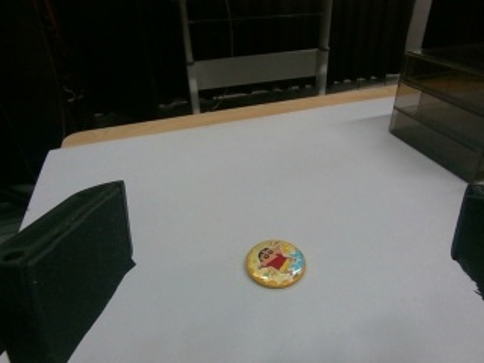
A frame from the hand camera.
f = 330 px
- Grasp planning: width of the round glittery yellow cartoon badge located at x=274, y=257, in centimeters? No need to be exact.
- 4 centimeters wide.
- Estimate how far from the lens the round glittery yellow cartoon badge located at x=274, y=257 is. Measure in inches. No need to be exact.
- Somewhere near 10 inches.
